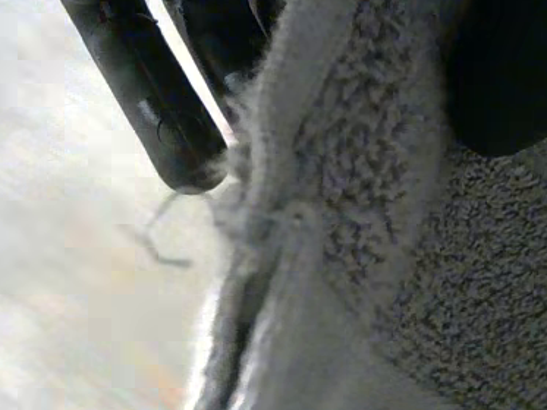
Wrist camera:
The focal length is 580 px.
what depth is the spot at column 98, row 173 at
About 670 mm.
what depth is the spot at column 13, row 365 at
About 620 mm.
what depth is the spot at column 107, row 317 at
About 603 mm.
what depth is the spot at column 6, row 53 at
About 785 mm.
what depth is the spot at column 72, row 336 at
About 609 mm.
what depth is the spot at column 63, row 343 at
About 609 mm.
What's the depth of the spot at column 69, row 194 in this frame?
About 673 mm.
